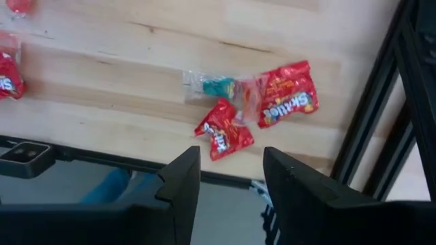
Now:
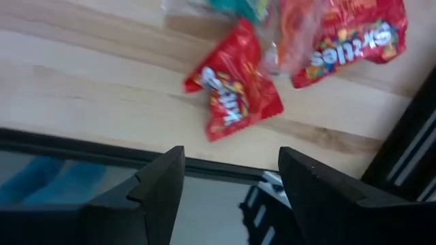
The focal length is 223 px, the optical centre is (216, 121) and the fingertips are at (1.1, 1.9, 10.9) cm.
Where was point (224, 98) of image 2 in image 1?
[217, 137]
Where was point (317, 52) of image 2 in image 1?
[267, 110]
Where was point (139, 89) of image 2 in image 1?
[174, 134]
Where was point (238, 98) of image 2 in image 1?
[224, 137]
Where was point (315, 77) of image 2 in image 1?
[270, 123]
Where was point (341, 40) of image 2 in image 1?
[278, 103]
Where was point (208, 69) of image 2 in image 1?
[206, 123]
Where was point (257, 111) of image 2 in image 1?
[238, 143]
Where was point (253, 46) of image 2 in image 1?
[228, 111]
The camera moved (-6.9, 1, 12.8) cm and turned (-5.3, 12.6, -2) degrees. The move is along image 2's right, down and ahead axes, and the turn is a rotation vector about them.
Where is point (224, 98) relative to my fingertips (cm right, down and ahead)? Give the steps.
Match in image 1: (217, 137)
Lens distortion: small
With the camera's turn undone = (217, 137) rotated by (5.3, -12.6, 2) degrees = (167, 116)
Parallax in x = 167 - 224 = -57 px
Pixels from centre = 167 - 216 = -49 px
Depth = (focal length * move right - pixels from centre * move ahead) / parallax = (223 * (-6.9) - (-49) * 12.8) / (-57) = (-1538.7 - (-627.2)) / (-57) = -911.5 / (-57) = 16.0 cm
Right of the camera = (x - centre x) * depth / focal length = (224 - 216) * 16.0 / 223 = 0.6 cm
Down from the camera = (y - centre y) * depth / focal length = (98 - 121) * 16.0 / 223 = -1.7 cm
Offset = (right, down, depth) - fingertips = (0.6, -1.7, 16.0) - (1.1, 1.9, 10.9) = (-0.5, -3.6, 5.1) cm
Is that point where the fingertips would close? no
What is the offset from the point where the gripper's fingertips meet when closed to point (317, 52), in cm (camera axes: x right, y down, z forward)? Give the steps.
Match in image 1: (267, 110)
Lens distortion: small
With the camera's turn undone = (267, 110) rotated by (5.3, -12.6, 2) degrees = (218, 91)
Parallax in x = 218 - 317 = -99 px
Pixels from centre = 218 - 216 = 2 px
Depth = (focal length * move right - pixels from centre * move ahead) / parallax = (223 * (-6.9) - 2 * 12.8) / (-99) = (-1538.7 - 25.6) / (-99) = -1564.3 / (-99) = 15.8 cm
Right of the camera = (x - centre x) * depth / focal length = (317 - 216) * 15.8 / 223 = 7.2 cm
Down from the camera = (y - centre y) * depth / focal length = (52 - 121) * 15.8 / 223 = -4.9 cm
Offset = (right, down, depth) - fingertips = (7.2, -4.9, 15.8) - (1.1, 1.9, 10.9) = (6.1, -6.8, 4.9) cm
Is that point where the fingertips would close? no
